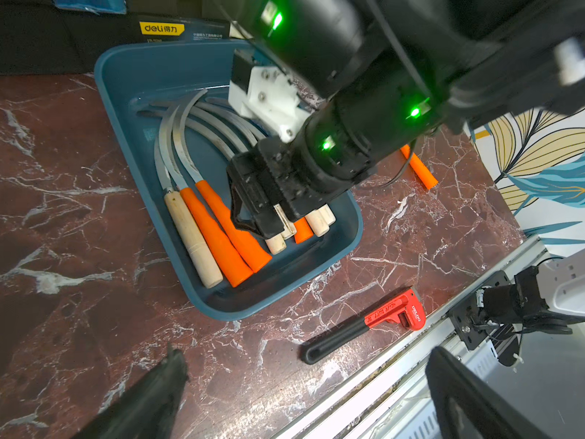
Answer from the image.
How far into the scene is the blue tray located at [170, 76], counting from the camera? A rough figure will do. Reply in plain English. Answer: The blue tray located at [170, 76] is at a depth of 37 cm.
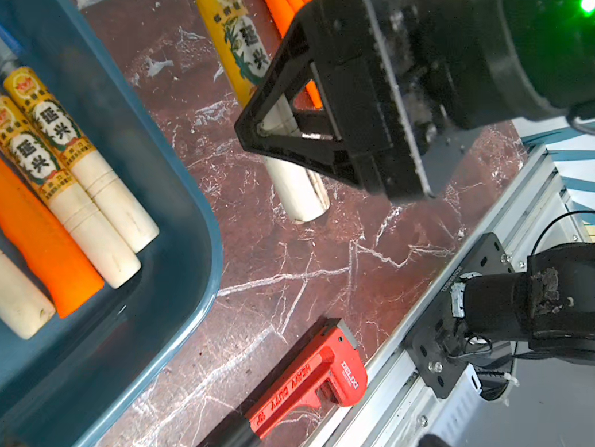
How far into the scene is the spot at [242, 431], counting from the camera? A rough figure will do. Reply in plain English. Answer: The spot at [242, 431] is at a depth of 27 cm.
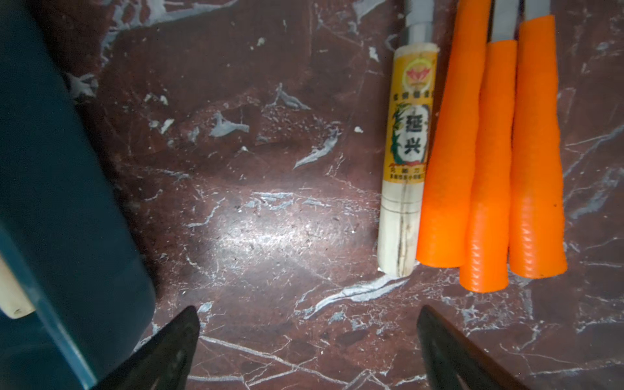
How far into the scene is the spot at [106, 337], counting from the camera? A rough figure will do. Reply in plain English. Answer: The spot at [106, 337] is at a depth of 12 cm.
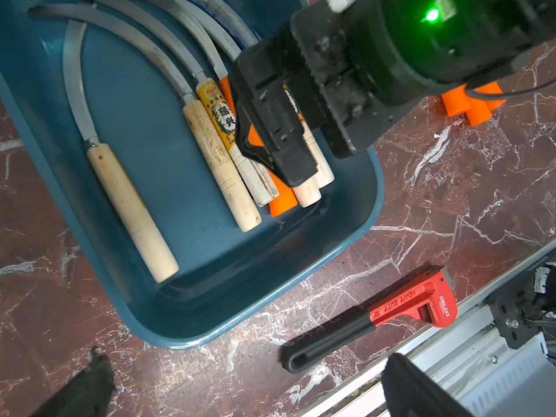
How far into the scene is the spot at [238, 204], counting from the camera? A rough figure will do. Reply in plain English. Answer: The spot at [238, 204] is at a depth of 26 cm.
